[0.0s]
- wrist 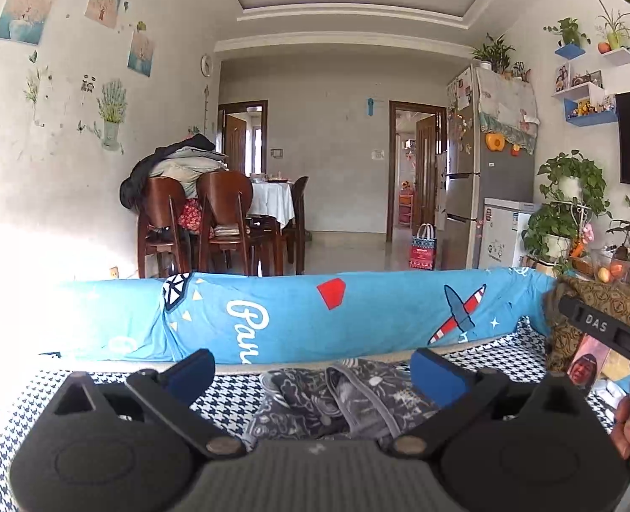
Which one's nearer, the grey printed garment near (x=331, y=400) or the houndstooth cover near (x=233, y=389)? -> the grey printed garment
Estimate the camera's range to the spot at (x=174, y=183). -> 1.75 meters
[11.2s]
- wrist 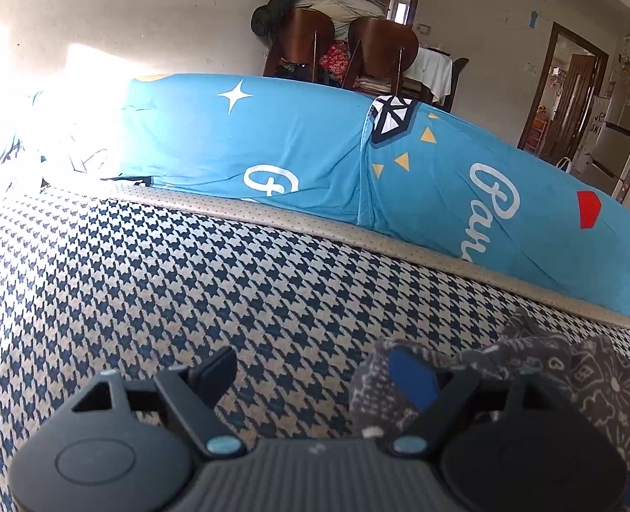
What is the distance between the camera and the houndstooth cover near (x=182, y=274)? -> 0.31 meters
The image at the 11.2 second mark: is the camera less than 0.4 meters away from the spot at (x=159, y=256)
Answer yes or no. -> yes
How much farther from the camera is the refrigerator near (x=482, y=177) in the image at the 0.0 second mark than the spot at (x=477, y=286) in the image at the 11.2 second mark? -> 1.76 meters
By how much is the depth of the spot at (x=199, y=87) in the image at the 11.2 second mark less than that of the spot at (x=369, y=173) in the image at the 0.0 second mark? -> 3.89 meters
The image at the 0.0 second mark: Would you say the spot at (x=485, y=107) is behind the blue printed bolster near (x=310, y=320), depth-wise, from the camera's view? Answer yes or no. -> yes
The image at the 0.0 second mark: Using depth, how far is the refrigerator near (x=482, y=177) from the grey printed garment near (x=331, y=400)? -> 2.28 meters
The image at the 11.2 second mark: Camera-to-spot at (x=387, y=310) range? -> 0.31 meters
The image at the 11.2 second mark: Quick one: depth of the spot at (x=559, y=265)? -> 0.37 meters
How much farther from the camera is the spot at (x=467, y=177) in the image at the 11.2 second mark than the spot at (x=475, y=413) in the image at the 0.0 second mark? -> 0.29 meters
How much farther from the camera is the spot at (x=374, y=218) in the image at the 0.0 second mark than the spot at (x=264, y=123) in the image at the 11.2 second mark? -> 4.00 meters
